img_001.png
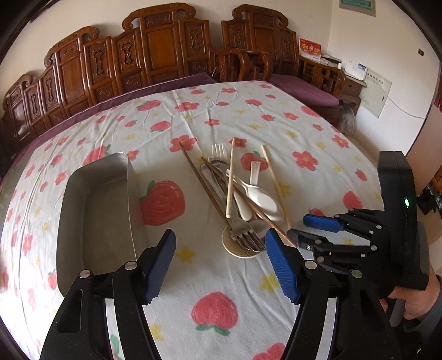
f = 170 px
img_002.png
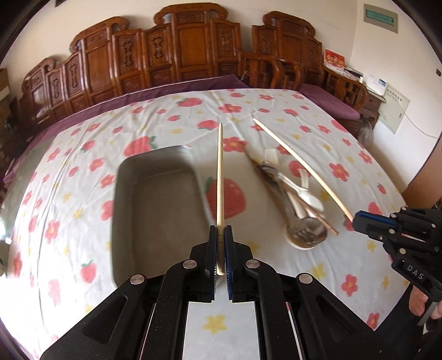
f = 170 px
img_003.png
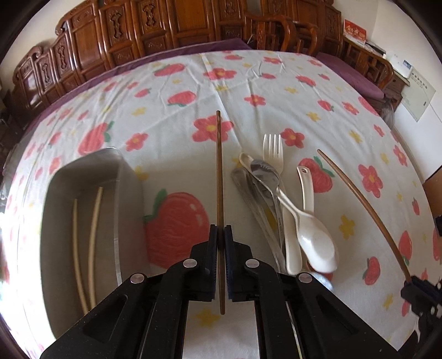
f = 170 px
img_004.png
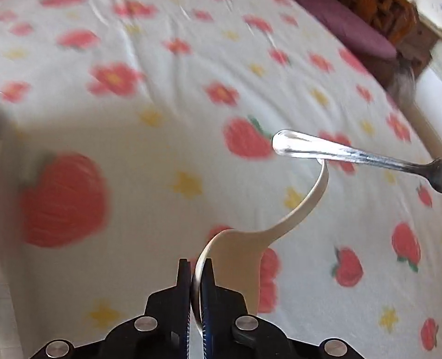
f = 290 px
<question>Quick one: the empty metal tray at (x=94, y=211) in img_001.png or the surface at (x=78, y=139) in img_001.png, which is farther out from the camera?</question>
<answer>the surface at (x=78, y=139) in img_001.png</answer>
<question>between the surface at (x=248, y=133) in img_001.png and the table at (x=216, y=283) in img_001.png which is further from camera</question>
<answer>the surface at (x=248, y=133) in img_001.png</answer>
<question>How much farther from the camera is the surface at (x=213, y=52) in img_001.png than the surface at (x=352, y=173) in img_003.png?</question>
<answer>67.8 cm</answer>
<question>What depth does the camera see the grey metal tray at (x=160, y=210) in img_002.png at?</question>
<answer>24.6 cm</answer>
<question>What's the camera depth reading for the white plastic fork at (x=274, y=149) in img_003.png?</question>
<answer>19.8 cm</answer>
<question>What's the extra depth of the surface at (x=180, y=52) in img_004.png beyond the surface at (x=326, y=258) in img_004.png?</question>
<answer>9.7 cm</answer>
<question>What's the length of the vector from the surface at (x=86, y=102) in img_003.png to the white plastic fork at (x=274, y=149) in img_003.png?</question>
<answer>48.1 cm</answer>
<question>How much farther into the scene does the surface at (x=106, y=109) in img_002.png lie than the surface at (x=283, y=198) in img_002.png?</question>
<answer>53.2 cm</answer>
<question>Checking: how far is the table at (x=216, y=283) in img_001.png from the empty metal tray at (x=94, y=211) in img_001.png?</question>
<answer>22.0 cm</answer>
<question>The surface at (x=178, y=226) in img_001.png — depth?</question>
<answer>21.5 cm</answer>
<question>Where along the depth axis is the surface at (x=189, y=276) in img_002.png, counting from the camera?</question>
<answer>7.5 cm</answer>
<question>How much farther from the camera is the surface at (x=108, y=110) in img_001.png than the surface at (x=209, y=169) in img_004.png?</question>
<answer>24.4 cm</answer>
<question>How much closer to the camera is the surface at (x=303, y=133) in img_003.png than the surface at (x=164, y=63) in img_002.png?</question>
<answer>68.3 cm</answer>
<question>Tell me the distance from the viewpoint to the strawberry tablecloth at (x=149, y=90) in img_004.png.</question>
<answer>26.2 cm</answer>
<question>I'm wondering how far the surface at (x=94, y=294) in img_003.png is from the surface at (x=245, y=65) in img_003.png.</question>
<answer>49.8 cm</answer>
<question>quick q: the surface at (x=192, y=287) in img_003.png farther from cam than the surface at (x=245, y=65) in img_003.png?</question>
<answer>no</answer>
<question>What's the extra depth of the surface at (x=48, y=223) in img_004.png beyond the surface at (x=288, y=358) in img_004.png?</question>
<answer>10.9 cm</answer>
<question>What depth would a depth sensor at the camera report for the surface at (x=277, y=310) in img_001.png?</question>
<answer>14.8 cm</answer>
